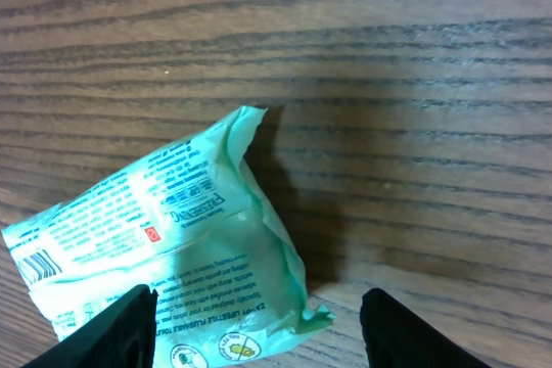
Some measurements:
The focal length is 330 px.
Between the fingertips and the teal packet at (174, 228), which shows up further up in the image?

the teal packet at (174, 228)

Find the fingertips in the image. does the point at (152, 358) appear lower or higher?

lower

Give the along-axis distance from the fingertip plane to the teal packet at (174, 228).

approx. 1.3cm

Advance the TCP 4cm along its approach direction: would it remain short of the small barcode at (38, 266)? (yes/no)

no

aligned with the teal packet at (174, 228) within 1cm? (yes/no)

no

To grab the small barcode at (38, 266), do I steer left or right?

left

